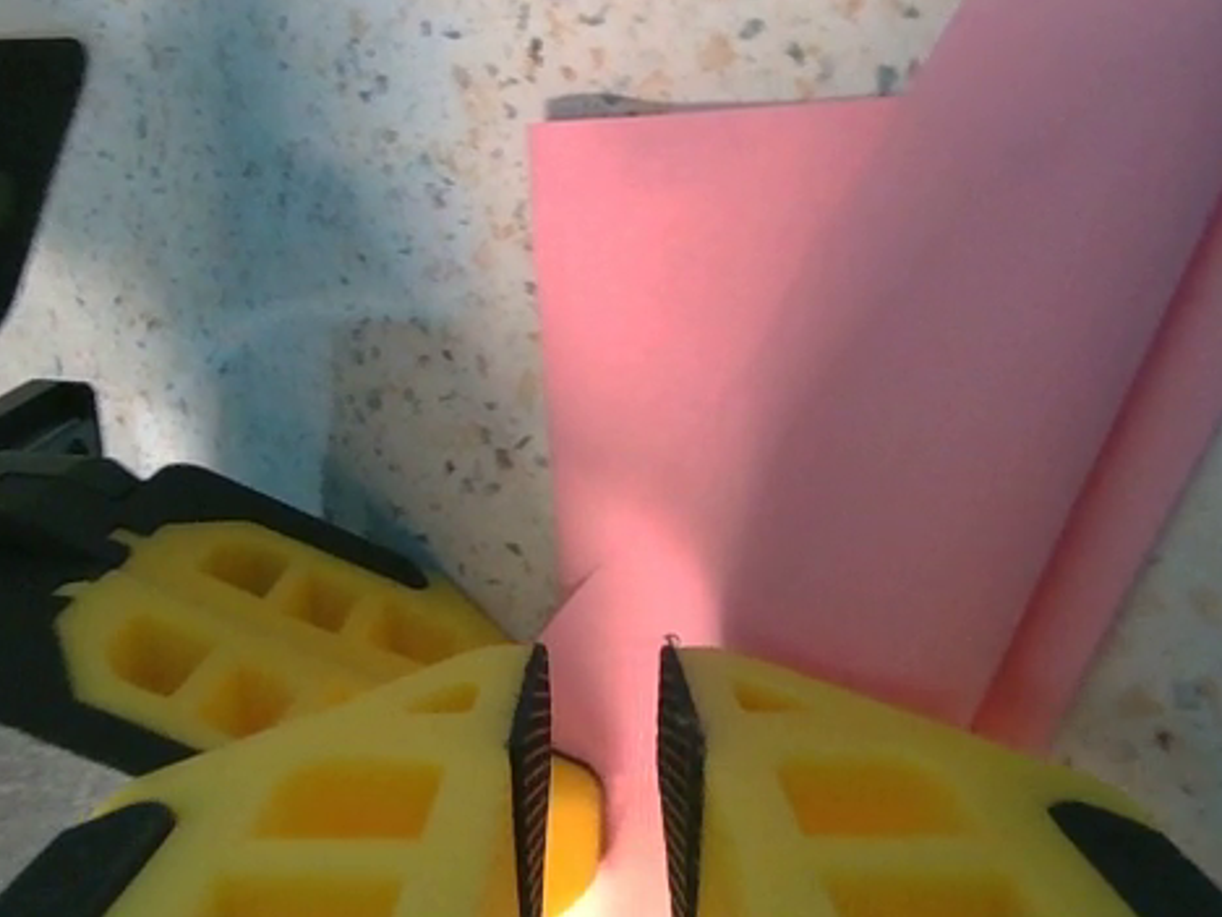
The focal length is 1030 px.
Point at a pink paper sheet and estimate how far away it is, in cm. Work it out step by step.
Location: (894, 364)
Edge pixels: (822, 105), (1088, 661)
Size in the image = √((1088 - 822)² + (661 - 105)²) = 616 px
Actual size ≈ 5.1 cm
Distance from the camera = focal length · actual size / size in the image = 1030 · 5.1 / 616 = 8.5 cm
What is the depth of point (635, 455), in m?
0.113
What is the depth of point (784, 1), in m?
0.092
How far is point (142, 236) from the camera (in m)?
0.203
